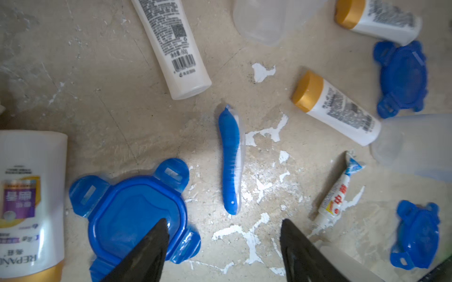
[INFO] closer_to_gripper the lid at [402, 61] vs the toothpaste tube at [330, 209]: The toothpaste tube.
